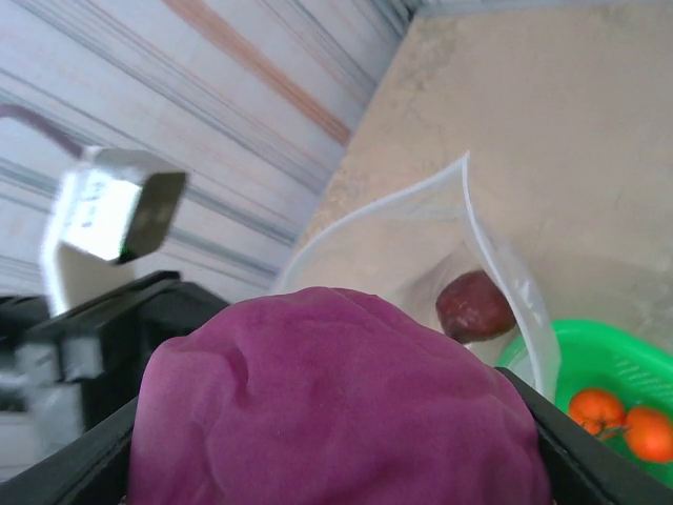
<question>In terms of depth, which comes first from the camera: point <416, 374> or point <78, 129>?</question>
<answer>point <416, 374></answer>
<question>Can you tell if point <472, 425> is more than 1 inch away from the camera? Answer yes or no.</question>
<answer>yes</answer>
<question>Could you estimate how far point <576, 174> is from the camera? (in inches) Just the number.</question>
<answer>18.3</answer>
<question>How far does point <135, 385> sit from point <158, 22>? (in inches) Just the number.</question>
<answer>21.2</answer>
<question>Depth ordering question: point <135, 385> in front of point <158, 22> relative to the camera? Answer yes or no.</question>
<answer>yes</answer>
